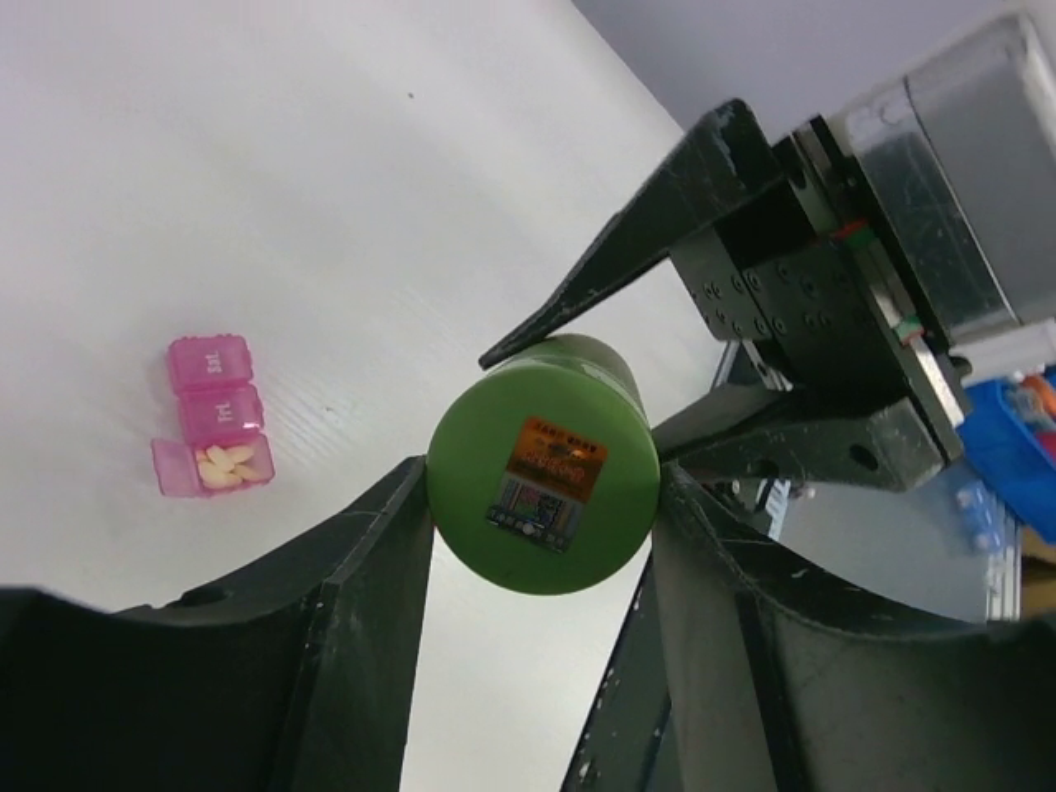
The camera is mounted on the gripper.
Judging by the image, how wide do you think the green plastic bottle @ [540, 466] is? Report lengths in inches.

1.9 inches.

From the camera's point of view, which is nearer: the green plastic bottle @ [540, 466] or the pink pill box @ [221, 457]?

The green plastic bottle.

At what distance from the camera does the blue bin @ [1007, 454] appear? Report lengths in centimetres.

82.7 centimetres.

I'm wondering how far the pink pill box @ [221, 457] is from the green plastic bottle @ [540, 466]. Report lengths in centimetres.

27.1 centimetres.

